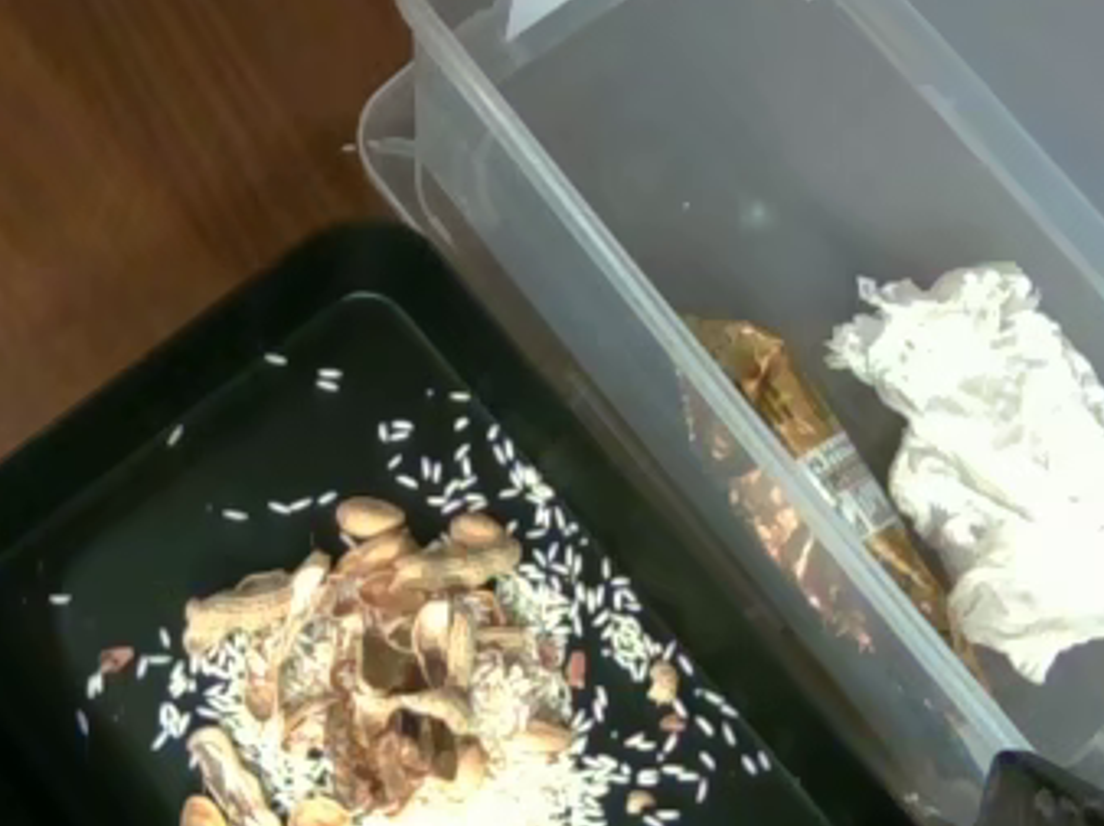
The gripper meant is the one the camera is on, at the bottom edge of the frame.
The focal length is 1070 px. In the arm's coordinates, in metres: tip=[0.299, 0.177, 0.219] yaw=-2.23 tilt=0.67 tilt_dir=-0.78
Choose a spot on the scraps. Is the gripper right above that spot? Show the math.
Scraps: pixel (383, 706)
Spot straight below the gripper: (395, 714)
Offset right in the picture ≈ -0.003 m
Offset up in the picture ≈ 0.002 m
Picture right, in the arm's axes = (cos(yaw), sin(yaw)) = (cos(-2.23), sin(-2.23)) = (-0.612, -0.790)
Picture up, in the arm's axes = (-sin(yaw), cos(yaw)) = (0.790, -0.612)
Move = offset right · picture right + offset up · picture up = -0.003 · (-0.612, -0.790) + 0.002 · (0.790, -0.612) = (0.003, 0.001) m
Target = tip + move = (0.299, 0.177) + (0.003, 0.001) = (0.302, 0.178) m
Distance to move = √(0.003² + 0.001²) = 0.003 m
Lined up (within 0.02 m)? 0.003 < 0.02, so yes
